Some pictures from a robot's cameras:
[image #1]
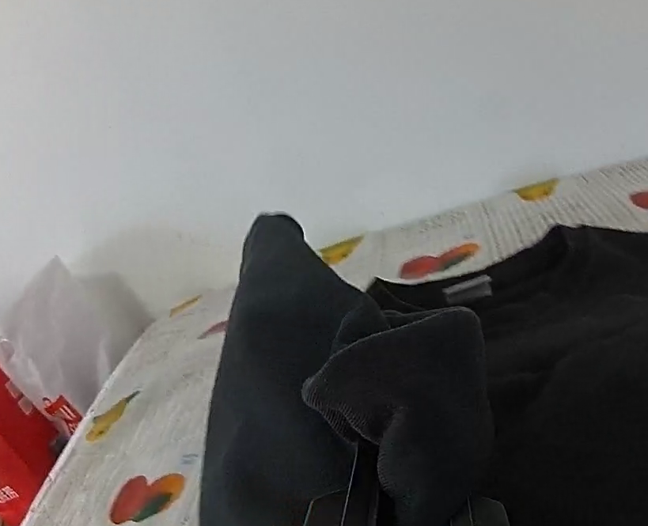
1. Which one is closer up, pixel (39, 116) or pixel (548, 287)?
Pixel (548, 287).
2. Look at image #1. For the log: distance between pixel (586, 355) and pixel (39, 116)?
It's about 747 mm.
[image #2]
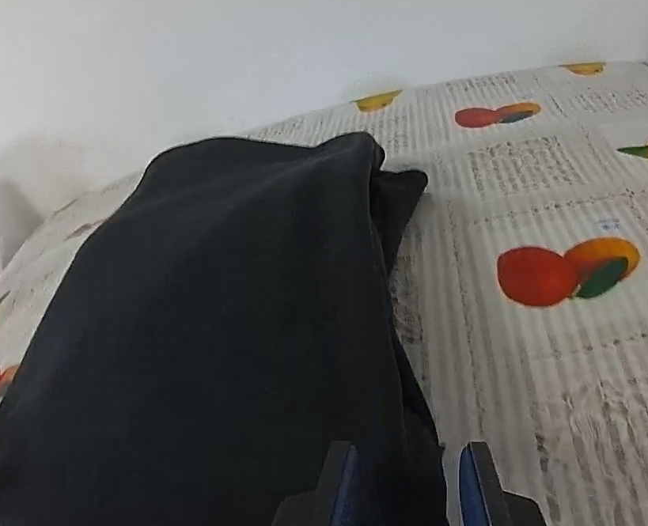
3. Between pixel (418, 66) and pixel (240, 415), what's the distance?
Approximately 488 mm.
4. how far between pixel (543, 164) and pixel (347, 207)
Just about 187 mm.
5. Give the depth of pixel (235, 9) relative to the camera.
That's 526 mm.
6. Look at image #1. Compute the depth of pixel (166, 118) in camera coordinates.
Depth: 596 mm.
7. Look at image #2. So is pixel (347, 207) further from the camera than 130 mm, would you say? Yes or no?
Yes.
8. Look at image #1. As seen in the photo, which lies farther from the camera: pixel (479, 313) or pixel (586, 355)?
Pixel (479, 313) is further away.
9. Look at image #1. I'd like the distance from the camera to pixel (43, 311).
Around 636 mm.
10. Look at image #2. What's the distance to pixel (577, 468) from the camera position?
Its depth is about 164 mm.
